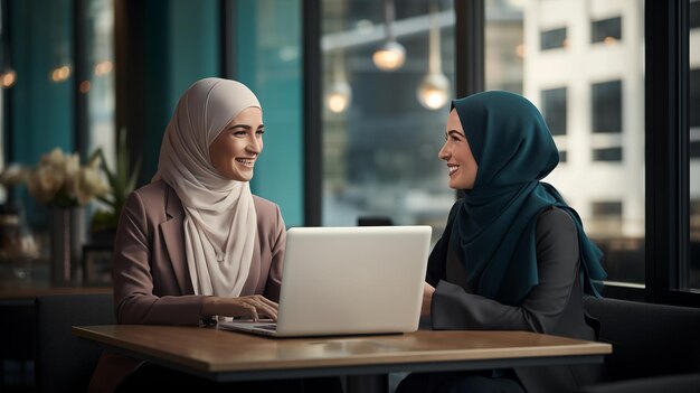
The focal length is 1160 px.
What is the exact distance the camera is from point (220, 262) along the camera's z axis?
2.97 m

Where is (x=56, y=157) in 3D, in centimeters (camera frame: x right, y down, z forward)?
(-135, -18, 531)

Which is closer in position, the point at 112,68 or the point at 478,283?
the point at 478,283

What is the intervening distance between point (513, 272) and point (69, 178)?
2992mm

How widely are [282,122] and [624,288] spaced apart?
2.99 m

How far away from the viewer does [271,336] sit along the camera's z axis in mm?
2447

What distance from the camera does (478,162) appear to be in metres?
2.88

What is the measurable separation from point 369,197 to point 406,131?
484mm

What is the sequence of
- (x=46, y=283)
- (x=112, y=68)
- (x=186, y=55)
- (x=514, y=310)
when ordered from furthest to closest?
(x=112, y=68)
(x=186, y=55)
(x=46, y=283)
(x=514, y=310)

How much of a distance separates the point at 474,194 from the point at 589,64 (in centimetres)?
117

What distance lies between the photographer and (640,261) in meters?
3.50

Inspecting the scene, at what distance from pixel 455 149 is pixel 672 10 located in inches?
34.4

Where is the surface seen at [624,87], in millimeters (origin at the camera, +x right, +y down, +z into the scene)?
(872, -345, 3670)

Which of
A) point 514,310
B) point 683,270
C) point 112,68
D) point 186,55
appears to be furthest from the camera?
point 112,68

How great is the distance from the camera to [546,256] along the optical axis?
2.71 metres

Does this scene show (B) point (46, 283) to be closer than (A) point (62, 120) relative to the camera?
Yes

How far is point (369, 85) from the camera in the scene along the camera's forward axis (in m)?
6.94

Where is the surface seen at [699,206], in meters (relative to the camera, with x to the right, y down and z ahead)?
(0.99, 0.03, 3.28)

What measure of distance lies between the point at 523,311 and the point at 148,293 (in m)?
0.91

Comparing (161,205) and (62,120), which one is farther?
(62,120)

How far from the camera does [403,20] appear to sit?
6602mm

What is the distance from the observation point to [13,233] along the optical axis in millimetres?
5461

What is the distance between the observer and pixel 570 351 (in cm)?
232
